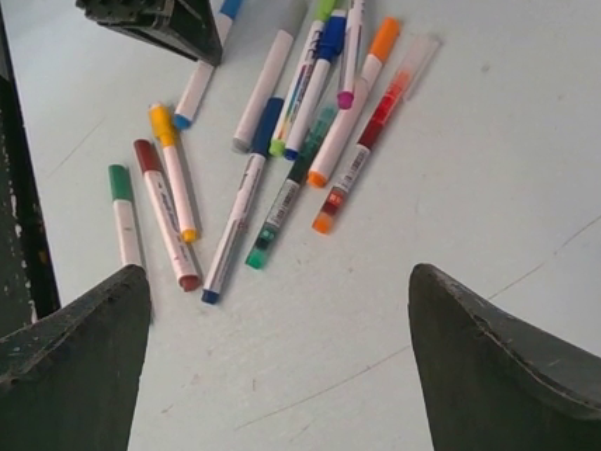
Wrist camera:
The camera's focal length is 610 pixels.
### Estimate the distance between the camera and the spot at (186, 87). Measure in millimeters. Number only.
436

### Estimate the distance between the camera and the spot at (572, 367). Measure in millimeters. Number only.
85

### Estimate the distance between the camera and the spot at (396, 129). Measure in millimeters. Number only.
372

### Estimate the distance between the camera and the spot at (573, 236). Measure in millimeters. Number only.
316

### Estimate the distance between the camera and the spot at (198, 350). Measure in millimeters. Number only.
368

